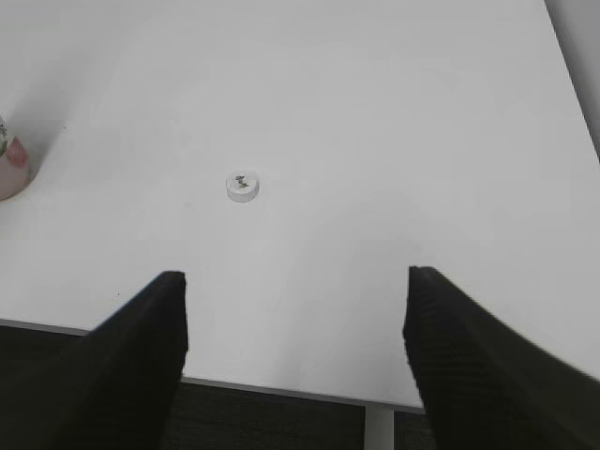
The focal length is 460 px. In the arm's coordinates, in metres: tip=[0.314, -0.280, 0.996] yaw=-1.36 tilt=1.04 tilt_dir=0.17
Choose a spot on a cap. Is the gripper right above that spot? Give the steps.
Cap: pixel (242, 186)
Where the gripper would land: (271, 445)
Offset right in the picture ≈ -0.030 m
Offset up in the picture ≈ 0.216 m
Picture right, in the arm's axes = (cos(yaw), sin(yaw)) = (cos(-1.36), sin(-1.36)) = (0.209, -0.978)
Picture up, in the arm's axes = (-sin(yaw), cos(yaw)) = (0.978, 0.209)
Move = offset right * picture right + offset up * picture up = -0.030 * (0.209, -0.978) + 0.216 * (0.978, 0.209) = (0.205, 0.074) m
Goal = tip + move = (0.314, -0.280) + (0.205, 0.074) = (0.519, -0.206) m
Length of the move = sqrt(0.205^2 + 0.074^2) = 0.218 m
Lined up (within 0.02 m)? 0.218 >= 0.02, so no
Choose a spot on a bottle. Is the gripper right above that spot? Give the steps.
Bottle: pixel (11, 164)
Where the gripper would land: (271, 445)
Offset right in the picture ≈ -0.233 m
Offset up in the picture ≈ 0.225 m
Picture right, in the arm's axes = (cos(yaw), sin(yaw)) = (cos(-1.36), sin(-1.36)) = (0.209, -0.978)
Picture up, in the arm's axes = (-sin(yaw), cos(yaw)) = (0.978, 0.209)
Move = offset right * picture right + offset up * picture up = -0.233 * (0.209, -0.978) + 0.225 * (0.978, 0.209) = (0.171, 0.275) m
Goal = tip + move = (0.314, -0.280) + (0.171, 0.275) = (0.485, -0.005) m
Length of the move = sqrt(0.171^2 + 0.275^2) = 0.324 m
Lined up (within 0.02 m)? 0.324 >= 0.02, so no
